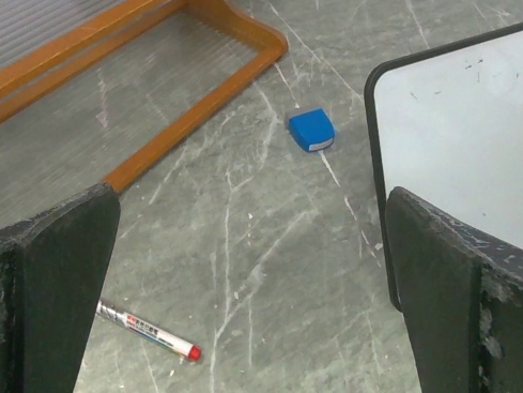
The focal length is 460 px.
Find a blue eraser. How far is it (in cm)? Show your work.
Position in the image: (309, 125)
Edges: (293, 137), (330, 121)
Apparent size = √((330 − 293)² + (137 − 121)²) = 40 px
True size ≈ 4.7 cm
Depth = focal length × true size ÷ apparent size = 460 × 4.7 ÷ 40 = 54.0 cm
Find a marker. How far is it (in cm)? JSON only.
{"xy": [124, 318], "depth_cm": 38.3}
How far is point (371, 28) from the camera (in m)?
0.68
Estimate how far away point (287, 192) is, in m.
0.48
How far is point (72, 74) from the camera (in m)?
0.56
